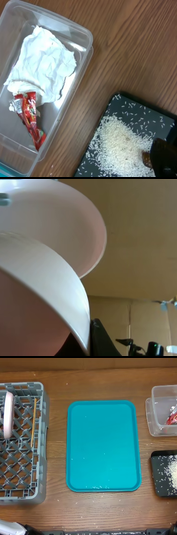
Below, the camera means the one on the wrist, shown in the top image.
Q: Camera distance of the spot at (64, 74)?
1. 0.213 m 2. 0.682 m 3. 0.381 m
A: 3.
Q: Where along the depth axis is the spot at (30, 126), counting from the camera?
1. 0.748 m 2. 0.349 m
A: 2.
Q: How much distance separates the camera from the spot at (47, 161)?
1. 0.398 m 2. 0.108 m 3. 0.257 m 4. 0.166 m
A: 1.
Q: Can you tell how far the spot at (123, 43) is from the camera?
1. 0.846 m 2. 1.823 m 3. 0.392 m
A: 3.
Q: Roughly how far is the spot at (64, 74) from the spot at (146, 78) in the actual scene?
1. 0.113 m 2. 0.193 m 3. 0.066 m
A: 2.
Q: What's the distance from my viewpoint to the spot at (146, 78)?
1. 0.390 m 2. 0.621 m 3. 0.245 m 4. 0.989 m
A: 1.
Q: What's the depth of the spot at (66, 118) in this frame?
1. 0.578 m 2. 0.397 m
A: 2.
